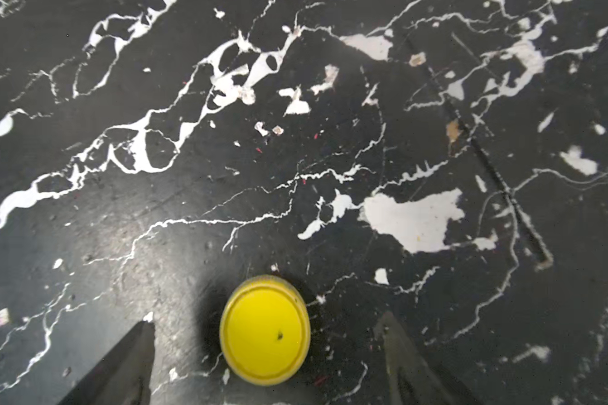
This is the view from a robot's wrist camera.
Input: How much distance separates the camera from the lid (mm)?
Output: 109 millimetres from the camera.
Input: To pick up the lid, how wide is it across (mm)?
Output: Maybe 33 millimetres.
